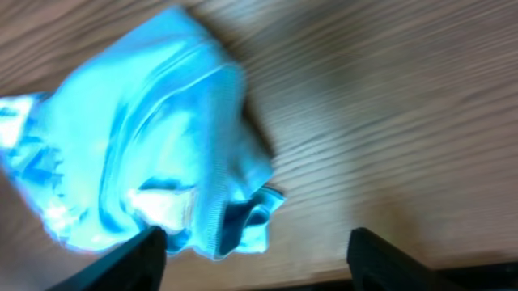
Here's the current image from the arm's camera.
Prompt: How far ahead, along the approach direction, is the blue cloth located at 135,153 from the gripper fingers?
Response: approximately 8.3 centimeters

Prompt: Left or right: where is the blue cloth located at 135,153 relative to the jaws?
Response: left

